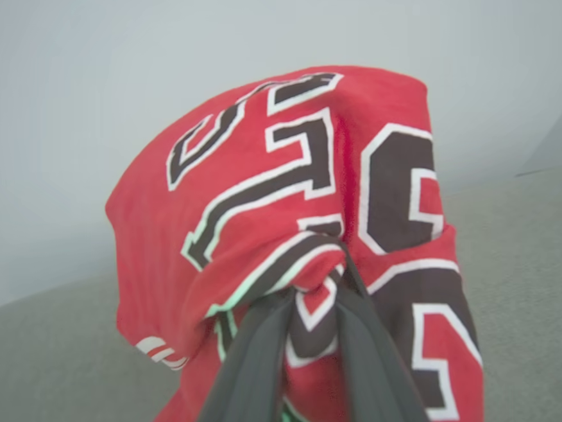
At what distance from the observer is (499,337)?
0.290 meters

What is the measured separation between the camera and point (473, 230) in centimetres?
37.7

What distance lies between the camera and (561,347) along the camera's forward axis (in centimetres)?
28.2

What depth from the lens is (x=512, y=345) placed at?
28.6 centimetres

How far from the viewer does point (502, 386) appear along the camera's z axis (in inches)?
10.36

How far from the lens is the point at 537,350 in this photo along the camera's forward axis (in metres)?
0.282

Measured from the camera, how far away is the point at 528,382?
0.265 metres
